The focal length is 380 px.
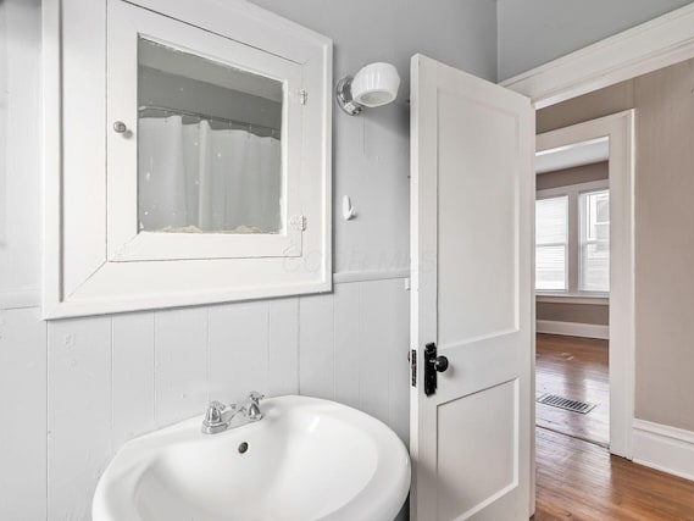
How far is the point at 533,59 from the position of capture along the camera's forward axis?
5.46 feet

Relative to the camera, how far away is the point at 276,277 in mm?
1097

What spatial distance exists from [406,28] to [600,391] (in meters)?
3.45

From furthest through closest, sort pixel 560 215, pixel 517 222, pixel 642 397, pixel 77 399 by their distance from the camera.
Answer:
pixel 560 215 → pixel 642 397 → pixel 517 222 → pixel 77 399

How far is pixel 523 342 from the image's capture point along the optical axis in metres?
1.67

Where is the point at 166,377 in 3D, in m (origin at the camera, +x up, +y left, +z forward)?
(-0.28, 0.44, 0.93)

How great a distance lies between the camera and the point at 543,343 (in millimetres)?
5155

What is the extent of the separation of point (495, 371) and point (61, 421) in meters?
1.42

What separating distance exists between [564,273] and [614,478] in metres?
4.03

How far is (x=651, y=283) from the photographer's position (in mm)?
2213

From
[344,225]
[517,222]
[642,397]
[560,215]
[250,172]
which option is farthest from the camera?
[560,215]

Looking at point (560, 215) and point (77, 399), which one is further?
point (560, 215)

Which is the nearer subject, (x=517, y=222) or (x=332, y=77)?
(x=332, y=77)

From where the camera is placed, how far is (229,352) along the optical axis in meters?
1.03

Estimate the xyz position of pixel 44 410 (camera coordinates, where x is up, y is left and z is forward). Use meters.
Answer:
(-0.31, 0.62, 0.79)

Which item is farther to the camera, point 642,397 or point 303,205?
point 642,397

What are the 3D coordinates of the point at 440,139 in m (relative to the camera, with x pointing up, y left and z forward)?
(0.43, -0.34, 1.35)

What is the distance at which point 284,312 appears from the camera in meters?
1.12

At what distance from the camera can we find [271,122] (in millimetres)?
1091

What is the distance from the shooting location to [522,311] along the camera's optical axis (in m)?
1.65

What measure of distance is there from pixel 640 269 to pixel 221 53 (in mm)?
2554

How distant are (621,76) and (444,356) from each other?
1.27 meters

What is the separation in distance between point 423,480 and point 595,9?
1877 millimetres
